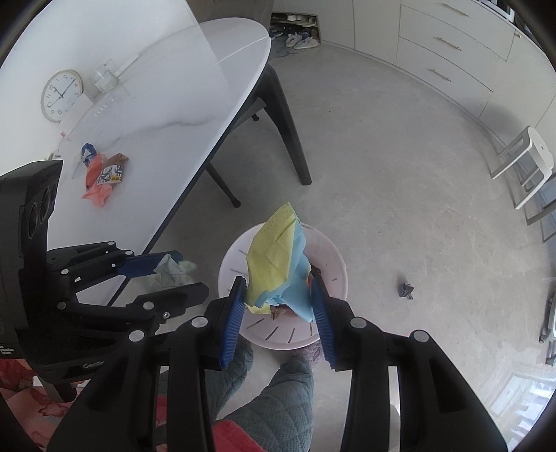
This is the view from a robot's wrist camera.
From the viewpoint of this photo, point (276,300) is 11.7 cm away.
Ranking point (146,186) and point (182,345) by depth, the farther comes out as point (146,186).
The distance from point (283,345) to point (149,223) is 31.6 cm.
The camera sees point (307,149) at a depth of 110.1 cm.
A string stretched from point (391,264) to point (146,186) would measure 92.6 cm.
From where the picture was taken, point (149,223) is about 22.8 cm away.
Relative to the camera, point (283,345) sits at a depth of 36.8 cm.
In the real scene, point (307,149) and point (276,300) are separated by 110.5 cm, point to point.
